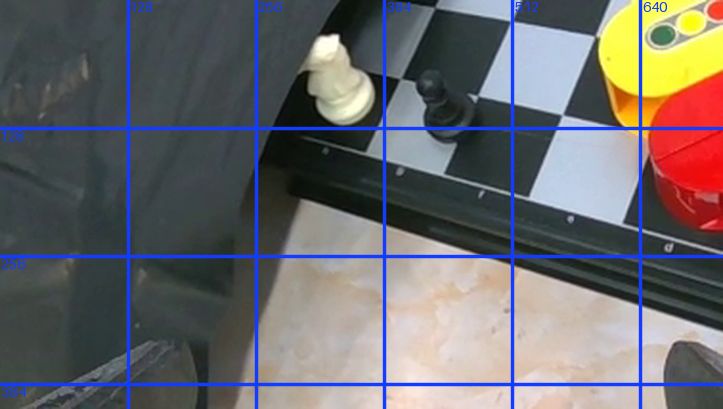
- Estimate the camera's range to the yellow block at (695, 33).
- 26.3 cm
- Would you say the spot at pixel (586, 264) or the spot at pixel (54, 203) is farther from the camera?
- the spot at pixel (54, 203)
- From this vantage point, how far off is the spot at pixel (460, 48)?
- 33.7 cm
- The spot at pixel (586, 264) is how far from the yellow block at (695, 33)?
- 9.3 cm
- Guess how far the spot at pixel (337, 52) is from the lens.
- 31.5 cm
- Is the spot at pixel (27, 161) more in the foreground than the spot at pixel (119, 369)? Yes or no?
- no
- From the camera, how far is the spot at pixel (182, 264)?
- 31.7 cm
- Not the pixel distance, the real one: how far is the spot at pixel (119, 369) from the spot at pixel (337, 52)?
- 20.8 cm
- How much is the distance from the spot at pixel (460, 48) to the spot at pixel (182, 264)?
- 13.8 cm
